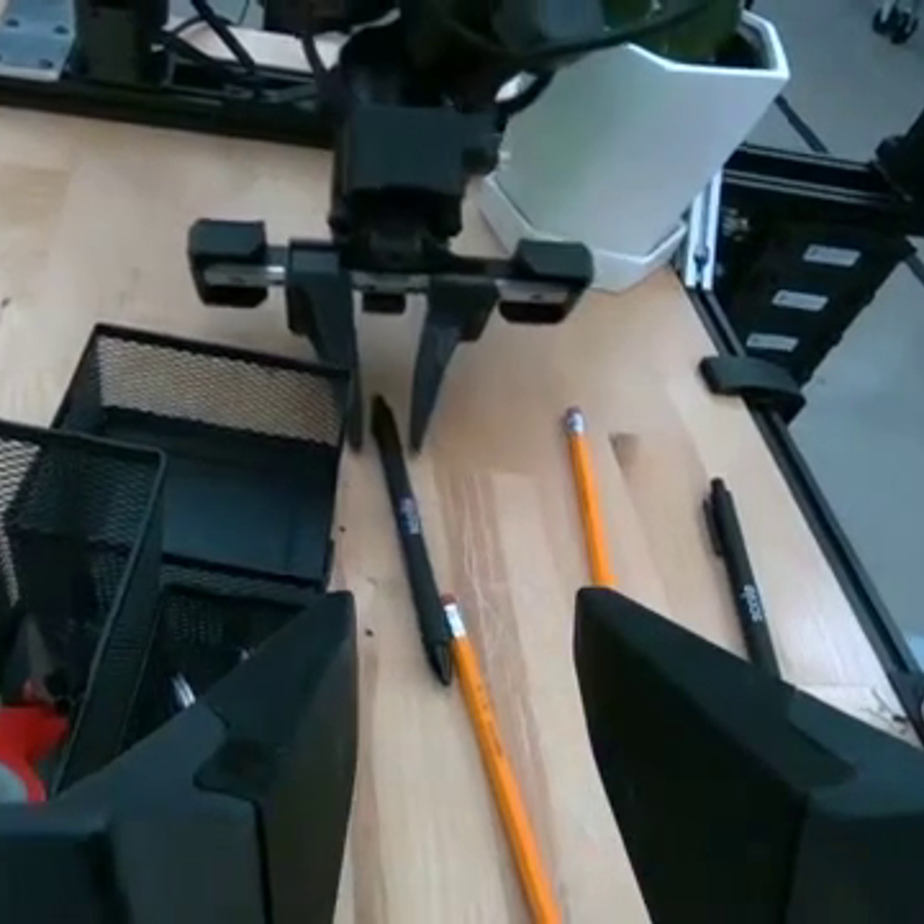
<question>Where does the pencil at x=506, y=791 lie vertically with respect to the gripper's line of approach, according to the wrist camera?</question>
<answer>Estimate: 13.8 centimeters down.</answer>
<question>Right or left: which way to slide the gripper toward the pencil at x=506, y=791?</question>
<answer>Right, I think.</answer>
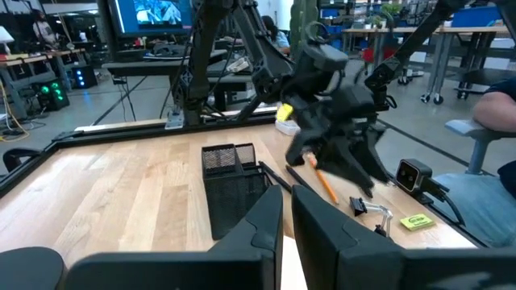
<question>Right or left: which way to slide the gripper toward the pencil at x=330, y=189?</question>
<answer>Right, I think.</answer>
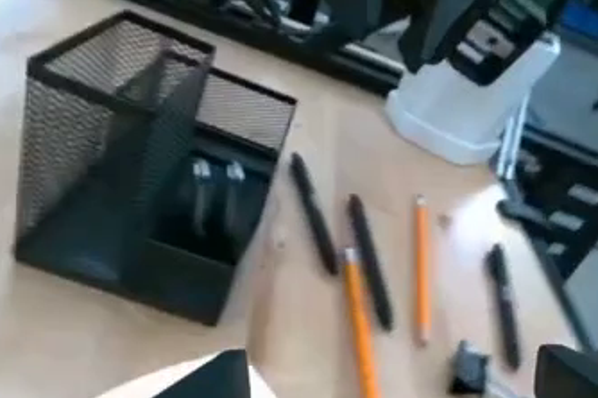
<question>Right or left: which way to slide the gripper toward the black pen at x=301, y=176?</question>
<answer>Left, I think.</answer>
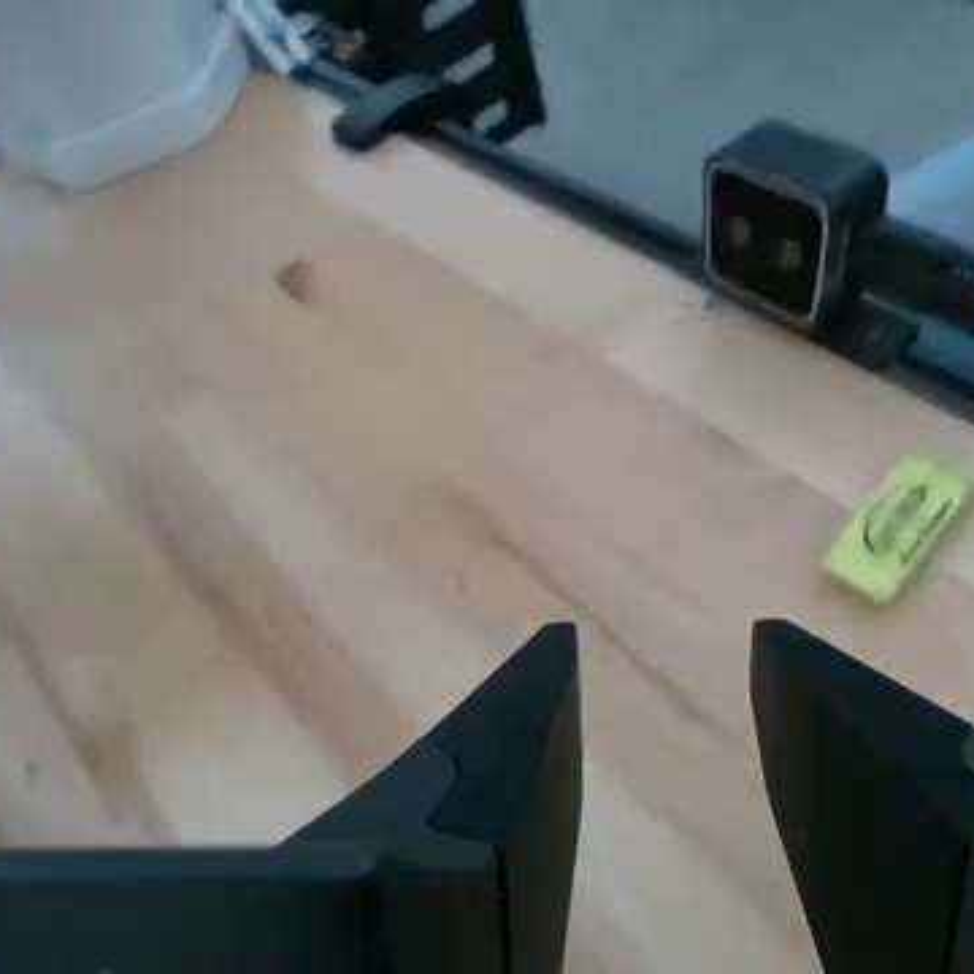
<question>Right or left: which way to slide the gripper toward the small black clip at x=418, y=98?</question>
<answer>Left, I think.</answer>
